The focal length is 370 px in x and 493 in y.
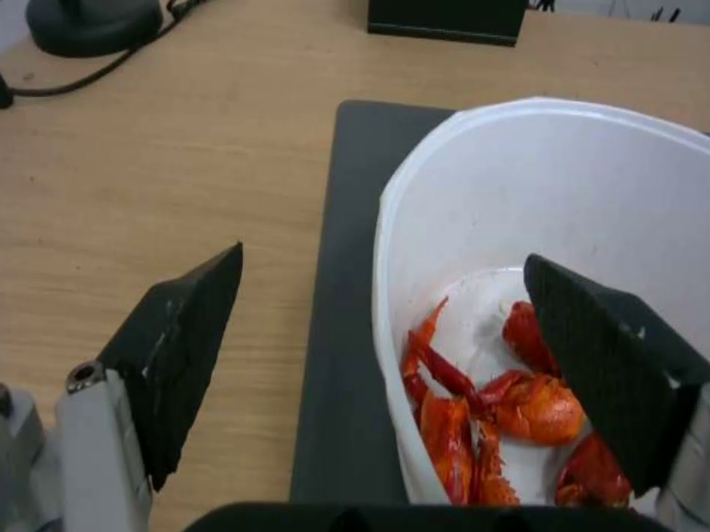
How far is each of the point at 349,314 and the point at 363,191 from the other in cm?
10.0

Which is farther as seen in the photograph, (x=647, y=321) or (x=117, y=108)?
(x=117, y=108)

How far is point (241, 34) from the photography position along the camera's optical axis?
47.4 centimetres

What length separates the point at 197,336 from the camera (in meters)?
0.096

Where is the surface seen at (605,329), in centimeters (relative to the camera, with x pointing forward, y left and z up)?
(9.1, -6.3, -1.2)

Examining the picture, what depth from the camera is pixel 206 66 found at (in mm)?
425

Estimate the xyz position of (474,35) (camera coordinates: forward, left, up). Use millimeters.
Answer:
(478, -157, 227)

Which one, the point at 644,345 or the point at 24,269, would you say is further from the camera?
the point at 24,269

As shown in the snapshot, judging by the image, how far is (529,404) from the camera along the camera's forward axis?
180 mm

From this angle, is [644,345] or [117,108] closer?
[644,345]

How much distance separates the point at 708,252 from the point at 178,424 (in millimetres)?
265

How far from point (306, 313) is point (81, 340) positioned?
5.61 inches

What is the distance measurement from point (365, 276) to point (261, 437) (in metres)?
0.110

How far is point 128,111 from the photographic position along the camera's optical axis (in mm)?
367

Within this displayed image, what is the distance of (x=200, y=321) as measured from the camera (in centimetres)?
9.8

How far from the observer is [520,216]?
229 mm

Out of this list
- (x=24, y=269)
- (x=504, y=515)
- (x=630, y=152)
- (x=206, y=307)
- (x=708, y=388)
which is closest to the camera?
(x=504, y=515)

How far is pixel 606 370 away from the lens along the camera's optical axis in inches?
3.59

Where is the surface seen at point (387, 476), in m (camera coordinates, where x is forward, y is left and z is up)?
(0.195, -0.018, -0.085)

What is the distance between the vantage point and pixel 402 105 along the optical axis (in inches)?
15.41

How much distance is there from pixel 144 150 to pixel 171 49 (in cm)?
16.6

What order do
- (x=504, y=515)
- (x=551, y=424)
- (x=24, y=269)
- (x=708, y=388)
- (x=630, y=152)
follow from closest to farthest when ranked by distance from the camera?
(x=504, y=515) < (x=708, y=388) < (x=551, y=424) < (x=630, y=152) < (x=24, y=269)

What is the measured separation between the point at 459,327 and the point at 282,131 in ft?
0.762
